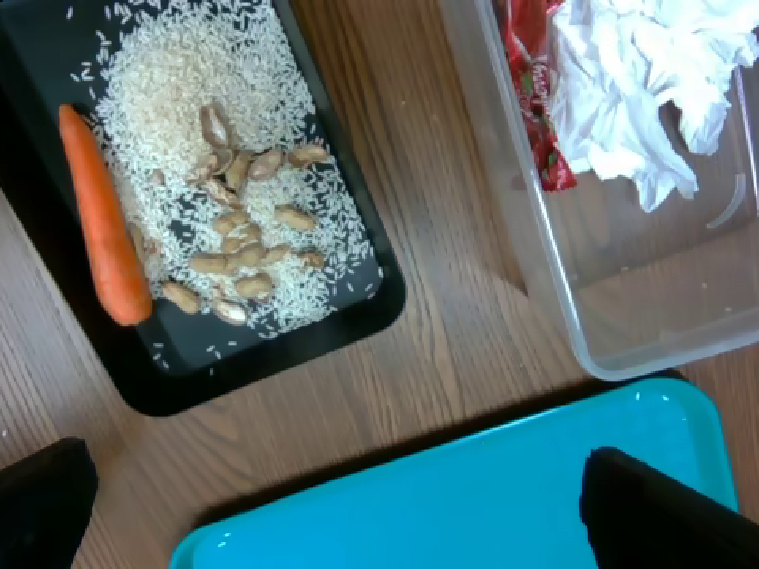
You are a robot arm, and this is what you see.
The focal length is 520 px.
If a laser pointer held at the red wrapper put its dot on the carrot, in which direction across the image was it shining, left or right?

left

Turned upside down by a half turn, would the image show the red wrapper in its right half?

no

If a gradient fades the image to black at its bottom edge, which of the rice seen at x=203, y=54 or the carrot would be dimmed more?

the carrot

